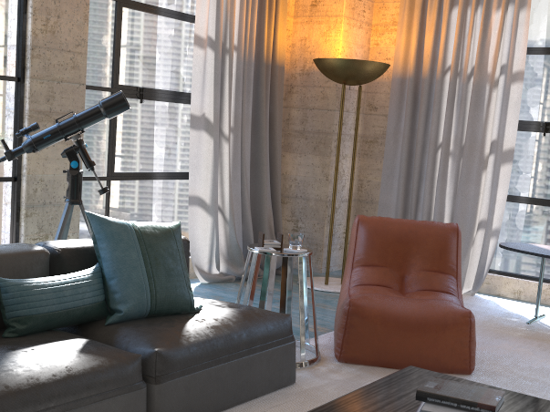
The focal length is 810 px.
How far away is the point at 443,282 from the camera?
16.0ft

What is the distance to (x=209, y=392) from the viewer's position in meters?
3.44

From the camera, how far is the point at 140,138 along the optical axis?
6.02m

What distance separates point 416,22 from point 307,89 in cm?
109

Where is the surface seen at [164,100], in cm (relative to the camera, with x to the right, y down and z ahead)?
(-84, -80, 617)

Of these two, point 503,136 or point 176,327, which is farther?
point 503,136

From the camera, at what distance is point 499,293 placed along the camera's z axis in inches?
269

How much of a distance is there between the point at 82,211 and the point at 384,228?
5.97ft

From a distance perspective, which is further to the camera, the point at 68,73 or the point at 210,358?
the point at 68,73

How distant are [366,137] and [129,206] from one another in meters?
2.53

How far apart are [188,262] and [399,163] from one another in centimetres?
345

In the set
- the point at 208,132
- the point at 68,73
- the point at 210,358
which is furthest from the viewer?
the point at 208,132

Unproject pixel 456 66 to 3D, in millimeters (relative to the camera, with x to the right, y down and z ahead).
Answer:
(1505, -1159, 6758)

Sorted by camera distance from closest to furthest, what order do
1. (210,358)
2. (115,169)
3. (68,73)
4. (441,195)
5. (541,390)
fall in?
(210,358) → (541,390) → (68,73) → (115,169) → (441,195)

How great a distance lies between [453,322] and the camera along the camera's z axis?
4.36 metres

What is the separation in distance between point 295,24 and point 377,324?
3.71 metres

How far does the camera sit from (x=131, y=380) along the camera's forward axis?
3.06 meters

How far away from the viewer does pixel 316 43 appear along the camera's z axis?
23.5ft

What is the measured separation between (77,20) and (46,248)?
229cm

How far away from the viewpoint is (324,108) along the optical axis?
715 centimetres

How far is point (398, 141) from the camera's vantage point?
715 centimetres

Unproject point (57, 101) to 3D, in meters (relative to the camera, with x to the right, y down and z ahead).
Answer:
(-1.41, -0.67, 5.26)

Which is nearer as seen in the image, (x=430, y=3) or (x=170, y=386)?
(x=170, y=386)
